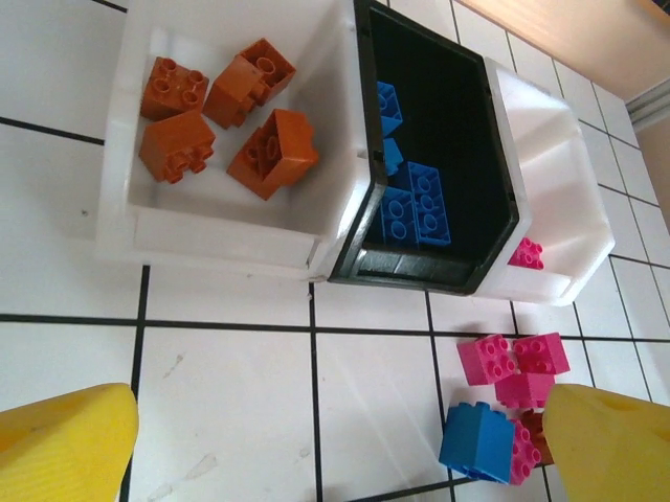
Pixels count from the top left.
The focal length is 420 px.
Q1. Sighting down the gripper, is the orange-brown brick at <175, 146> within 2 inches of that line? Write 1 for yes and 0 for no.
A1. 0

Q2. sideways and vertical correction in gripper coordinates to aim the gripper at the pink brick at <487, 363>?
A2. right 4.3 inches and down 5.3 inches

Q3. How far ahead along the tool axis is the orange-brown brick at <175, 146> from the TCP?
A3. about 5.8 inches

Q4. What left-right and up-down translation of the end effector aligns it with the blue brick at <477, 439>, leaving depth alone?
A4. right 3.5 inches and down 5.8 inches

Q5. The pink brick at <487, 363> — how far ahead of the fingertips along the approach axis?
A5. about 6.5 inches

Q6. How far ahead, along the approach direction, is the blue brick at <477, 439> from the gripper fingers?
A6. about 4.4 inches

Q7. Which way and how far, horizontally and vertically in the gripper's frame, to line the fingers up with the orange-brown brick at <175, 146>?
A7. left 3.3 inches and up 1.0 inches

